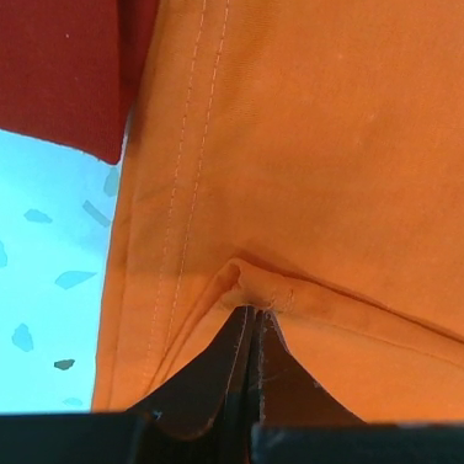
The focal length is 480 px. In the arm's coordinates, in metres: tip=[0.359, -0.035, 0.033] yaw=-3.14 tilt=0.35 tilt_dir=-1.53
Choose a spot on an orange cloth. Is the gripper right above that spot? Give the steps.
Orange cloth: pixel (398, 145)
Going straight down, the gripper lands at: (257, 288)
Offset right in the image ≈ 0.042 m
Offset up in the image ≈ 0.049 m
Image right, in the arm's axes = (cos(yaw), sin(yaw)) = (cos(-3.14), sin(-3.14)) = (-1.000, -0.002)
Image up, in the arm's axes = (-sin(yaw), cos(yaw)) = (0.002, -1.000)
Move = offset right * image right + offset up * image up = 0.042 * (-1.000, -0.002) + 0.049 * (0.002, -1.000) = (-0.042, -0.049) m
New position = tip + move = (0.359, -0.035) + (-0.042, -0.049) = (0.317, -0.084) m
Distance to move = sqrt((-0.042)^2 + (-0.049)^2) = 0.065 m
Lined up (within 0.02 m)? 0.065 >= 0.02, so no
